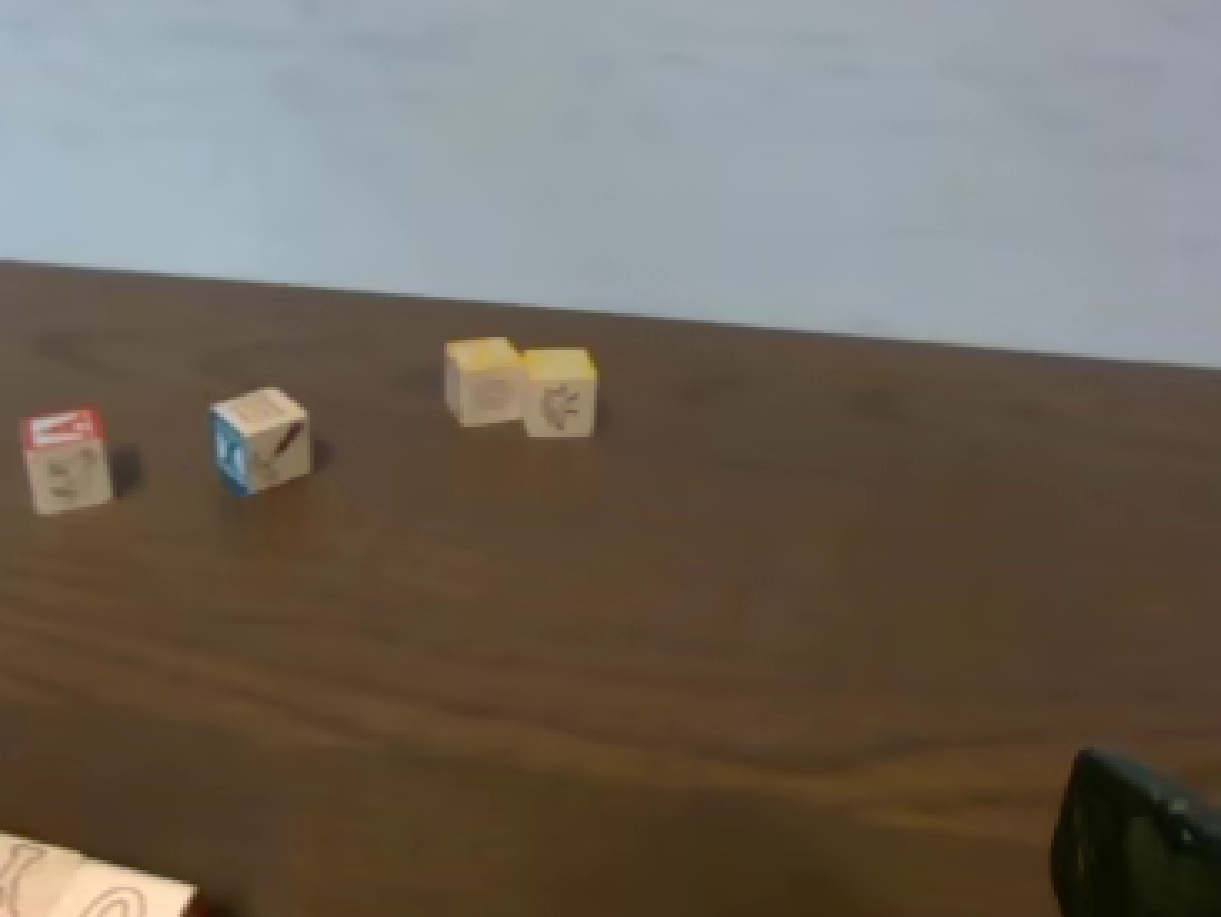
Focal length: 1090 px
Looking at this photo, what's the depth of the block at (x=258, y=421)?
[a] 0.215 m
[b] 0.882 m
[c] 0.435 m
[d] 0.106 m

c

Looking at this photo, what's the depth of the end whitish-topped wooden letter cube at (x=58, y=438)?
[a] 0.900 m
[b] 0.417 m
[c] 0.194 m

b

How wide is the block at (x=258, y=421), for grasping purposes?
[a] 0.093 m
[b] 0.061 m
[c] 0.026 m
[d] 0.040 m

d

